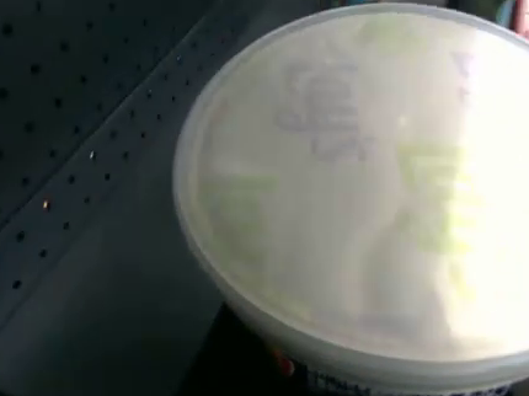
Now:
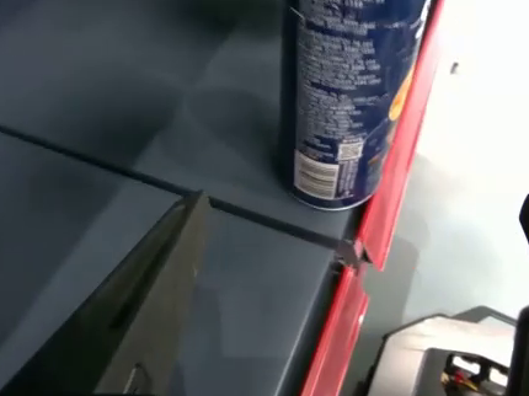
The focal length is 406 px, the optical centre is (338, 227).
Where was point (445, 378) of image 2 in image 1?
out of view
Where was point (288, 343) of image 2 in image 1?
out of view
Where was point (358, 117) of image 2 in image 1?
out of view
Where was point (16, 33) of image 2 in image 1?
[60, 276]
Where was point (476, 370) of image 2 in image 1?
out of view
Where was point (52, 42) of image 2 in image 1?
[94, 283]
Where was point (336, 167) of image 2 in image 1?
out of view
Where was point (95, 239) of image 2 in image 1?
out of view
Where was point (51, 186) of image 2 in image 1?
out of view
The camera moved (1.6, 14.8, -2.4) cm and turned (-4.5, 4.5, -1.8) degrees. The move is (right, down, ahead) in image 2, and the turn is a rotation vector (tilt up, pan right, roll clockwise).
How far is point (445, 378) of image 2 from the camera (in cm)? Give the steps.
Same point in image 1: out of view, so can't triangulate
Estimated depth ≈ 95.5 cm
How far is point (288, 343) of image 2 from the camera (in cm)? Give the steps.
Same point in image 1: out of view, so can't triangulate
Estimated depth ≈ 20.7 cm
